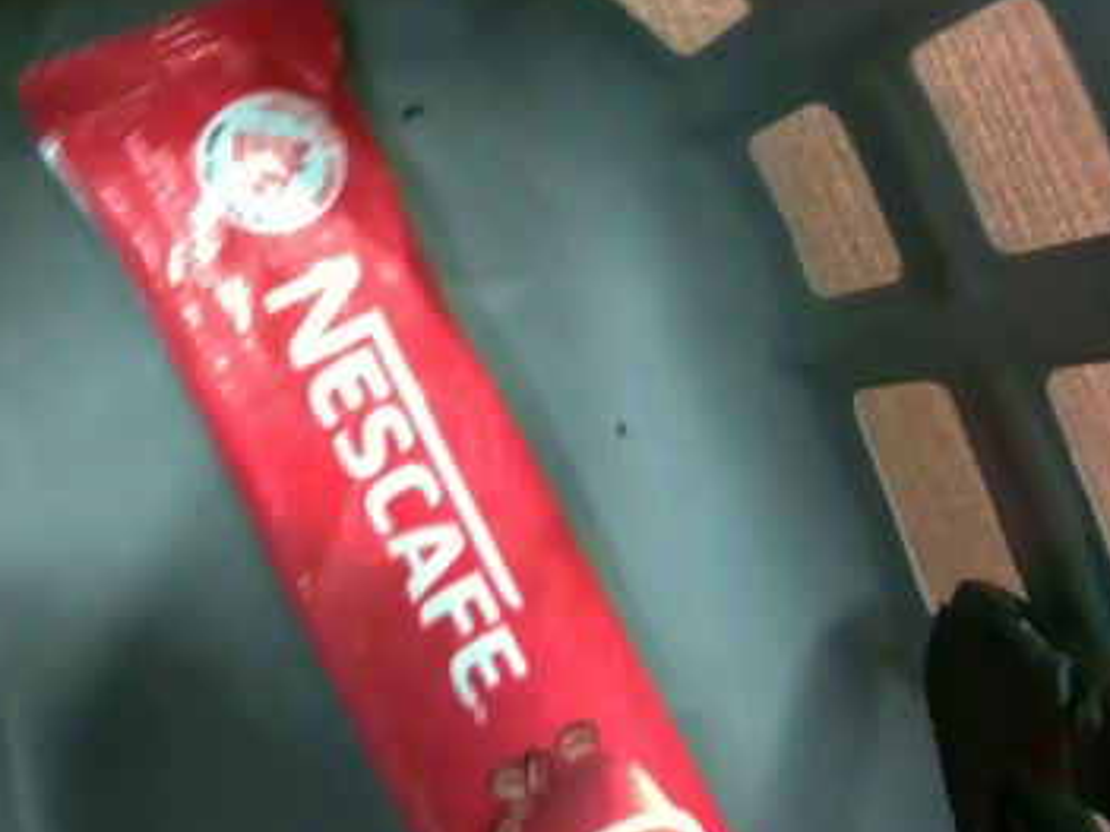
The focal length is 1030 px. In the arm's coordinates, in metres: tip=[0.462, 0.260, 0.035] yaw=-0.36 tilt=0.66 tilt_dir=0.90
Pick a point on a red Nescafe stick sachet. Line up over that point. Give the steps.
Red Nescafe stick sachet: pixel (365, 466)
Spot straight below the gripper: (389, 617)
Offset right in the picture: about -0.004 m
Offset up in the picture: about 0.016 m
Picture right, in the arm's axes = (cos(yaw), sin(yaw)) = (cos(-0.36), sin(-0.36)) = (0.936, -0.352)
Picture up, in the arm's axes = (-sin(yaw), cos(yaw)) = (0.352, 0.936)
Move = offset right * picture right + offset up * picture up = -0.004 * (0.936, -0.352) + 0.016 * (0.352, 0.936) = (0.002, 0.016) m
Target = tip + move = (0.462, 0.260) + (0.002, 0.016) = (0.464, 0.276) m
Length of the move = sqrt(0.002^2 + 0.016^2) = 0.016 m
Lined up already (within 0.02 m)? 0.016 < 0.02, so yes
